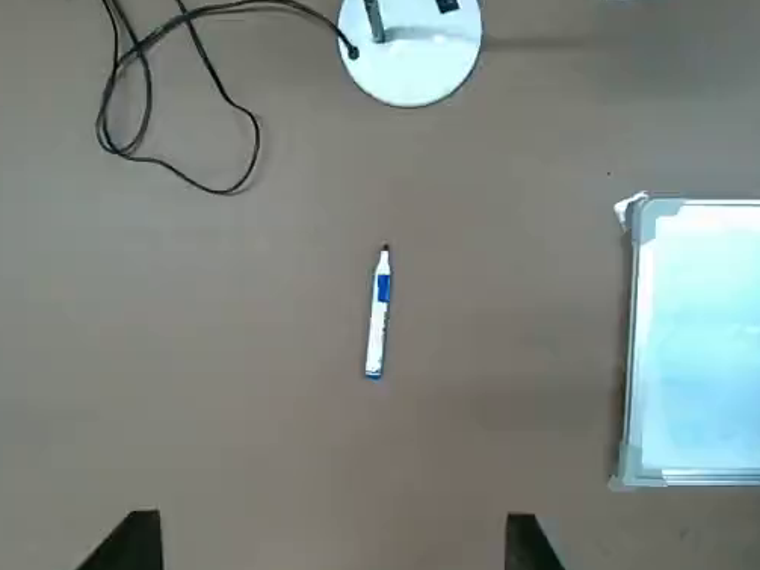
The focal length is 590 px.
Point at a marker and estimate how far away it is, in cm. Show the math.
Pixel: (384, 271)
Edge pixels: (373, 378), (385, 244)
Apparent span = sqrt((385 - 373)**2 + (378 - 244)**2) = 135 px
Actual span ~ 13.9 cm
Depth = focal length * actual span / apparent span = 590 * 13.9 / 135 = 60.7 cm
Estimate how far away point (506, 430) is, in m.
0.62
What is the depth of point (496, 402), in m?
0.62
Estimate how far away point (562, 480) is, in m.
0.62
